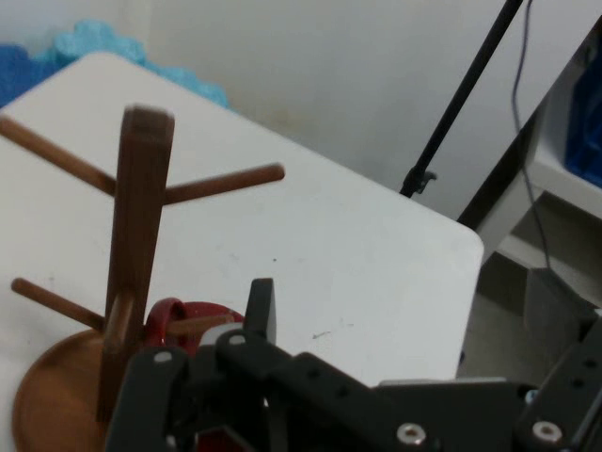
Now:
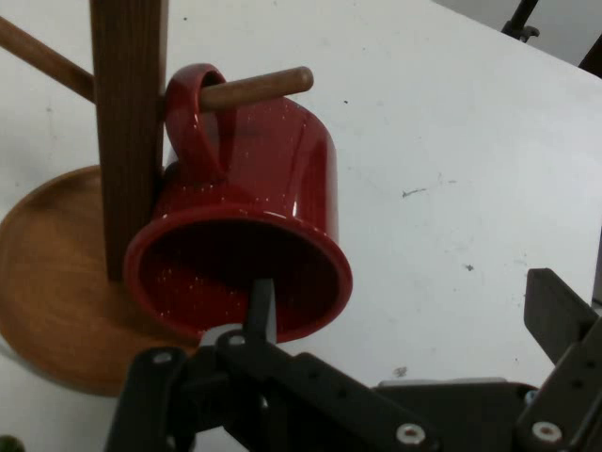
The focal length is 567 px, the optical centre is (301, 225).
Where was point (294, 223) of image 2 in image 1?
hidden
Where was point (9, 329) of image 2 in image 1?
out of view
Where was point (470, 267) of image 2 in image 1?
hidden
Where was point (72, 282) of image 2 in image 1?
[72, 422]
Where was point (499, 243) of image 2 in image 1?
[382, 375]
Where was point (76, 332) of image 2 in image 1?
out of view
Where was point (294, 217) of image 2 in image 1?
hidden
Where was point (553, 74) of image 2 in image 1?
[436, 229]
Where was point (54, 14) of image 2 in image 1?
[56, 195]
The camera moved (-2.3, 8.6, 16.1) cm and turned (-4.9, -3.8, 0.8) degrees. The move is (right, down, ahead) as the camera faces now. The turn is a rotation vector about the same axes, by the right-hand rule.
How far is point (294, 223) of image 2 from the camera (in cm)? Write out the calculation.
Match in image 1: hidden, so can't triangulate
Depth by eye ≈ 22.1 cm
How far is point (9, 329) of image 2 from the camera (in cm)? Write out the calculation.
Match in image 1: out of view, so can't triangulate
Depth by eye ≈ 28.8 cm
